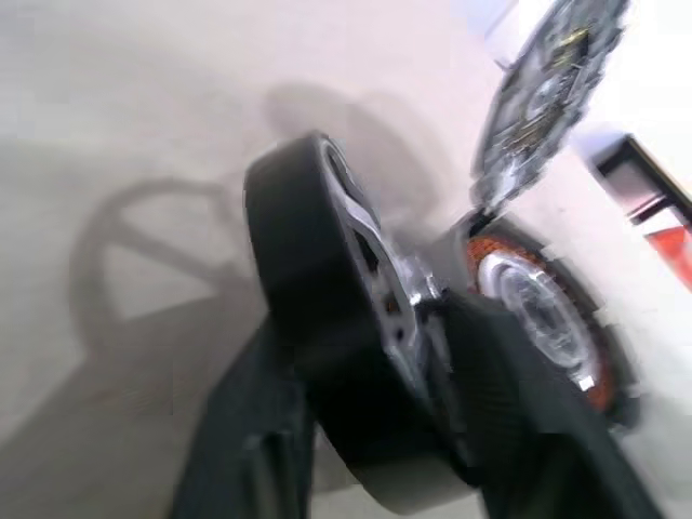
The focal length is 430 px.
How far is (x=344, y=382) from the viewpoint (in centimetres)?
6.6

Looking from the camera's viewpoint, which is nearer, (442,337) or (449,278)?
(442,337)

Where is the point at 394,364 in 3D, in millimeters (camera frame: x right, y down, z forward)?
(7, 16, 65)

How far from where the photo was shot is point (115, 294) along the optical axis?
0.318 ft

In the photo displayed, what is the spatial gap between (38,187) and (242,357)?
0.240ft

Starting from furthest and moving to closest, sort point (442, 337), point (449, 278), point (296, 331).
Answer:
point (449, 278)
point (442, 337)
point (296, 331)

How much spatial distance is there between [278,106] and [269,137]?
0.026m

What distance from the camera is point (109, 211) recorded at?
0.354 ft

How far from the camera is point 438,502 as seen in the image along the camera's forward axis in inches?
2.95

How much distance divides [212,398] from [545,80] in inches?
5.71

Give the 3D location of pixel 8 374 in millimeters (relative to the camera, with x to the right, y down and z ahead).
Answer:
(-63, 21, 77)

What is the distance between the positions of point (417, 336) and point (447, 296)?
0.61 inches

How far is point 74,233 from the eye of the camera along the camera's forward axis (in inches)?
3.91

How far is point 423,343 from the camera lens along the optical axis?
0.083 m

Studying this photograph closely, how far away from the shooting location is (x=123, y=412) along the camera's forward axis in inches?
3.26

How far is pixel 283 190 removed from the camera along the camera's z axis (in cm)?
7.4

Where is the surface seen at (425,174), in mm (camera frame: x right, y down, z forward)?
(41, -47, 237)

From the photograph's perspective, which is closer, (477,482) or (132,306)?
(477,482)

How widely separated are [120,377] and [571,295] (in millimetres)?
168

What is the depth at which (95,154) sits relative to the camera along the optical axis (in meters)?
0.116

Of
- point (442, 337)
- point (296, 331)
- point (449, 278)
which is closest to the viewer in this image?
point (296, 331)

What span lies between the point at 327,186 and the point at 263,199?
0.011m

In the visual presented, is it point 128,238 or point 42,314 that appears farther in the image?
point 128,238
